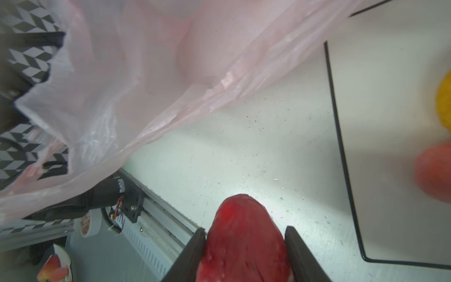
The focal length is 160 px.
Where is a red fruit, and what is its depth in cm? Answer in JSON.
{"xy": [246, 256], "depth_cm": 7.6}
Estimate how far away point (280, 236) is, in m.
0.089
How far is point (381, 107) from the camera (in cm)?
14.8
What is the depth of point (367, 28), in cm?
16.1
